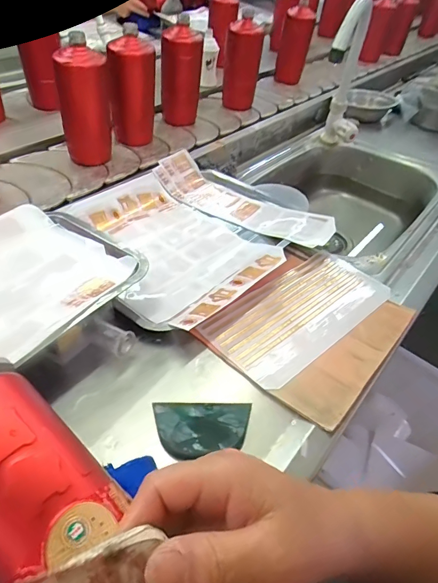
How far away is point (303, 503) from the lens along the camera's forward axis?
0.638 ft

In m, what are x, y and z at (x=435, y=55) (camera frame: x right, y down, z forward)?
(0.842, -0.918, 1.558)

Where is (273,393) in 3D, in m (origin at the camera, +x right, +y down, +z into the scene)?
(0.057, 0.107, 0.418)

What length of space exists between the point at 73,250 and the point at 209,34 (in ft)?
2.364

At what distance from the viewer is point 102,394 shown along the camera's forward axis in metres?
0.415

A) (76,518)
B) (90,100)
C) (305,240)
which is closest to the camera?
(76,518)

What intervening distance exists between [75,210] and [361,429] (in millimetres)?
881

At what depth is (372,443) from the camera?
1013 mm

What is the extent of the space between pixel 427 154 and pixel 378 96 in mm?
189

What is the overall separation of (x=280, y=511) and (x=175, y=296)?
13.75 inches

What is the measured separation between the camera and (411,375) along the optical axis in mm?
1025

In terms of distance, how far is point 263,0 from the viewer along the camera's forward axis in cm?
201.1

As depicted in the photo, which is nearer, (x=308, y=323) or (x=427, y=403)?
(x=308, y=323)

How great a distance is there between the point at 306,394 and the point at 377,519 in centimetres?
19.2

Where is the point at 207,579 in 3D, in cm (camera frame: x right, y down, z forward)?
(-0.5, 12.2, 16.6)

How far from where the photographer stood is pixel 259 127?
85.1 centimetres

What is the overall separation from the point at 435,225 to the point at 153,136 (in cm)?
55.6

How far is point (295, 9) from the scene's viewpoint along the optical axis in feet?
3.229

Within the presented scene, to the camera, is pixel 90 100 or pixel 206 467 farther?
pixel 90 100

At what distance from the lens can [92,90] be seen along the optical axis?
632 mm

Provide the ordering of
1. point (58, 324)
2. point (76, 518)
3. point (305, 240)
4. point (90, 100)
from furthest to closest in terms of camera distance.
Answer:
point (90, 100), point (305, 240), point (58, 324), point (76, 518)

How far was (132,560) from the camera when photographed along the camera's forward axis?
0.552ft

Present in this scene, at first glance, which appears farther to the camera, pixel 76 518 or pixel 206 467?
pixel 76 518
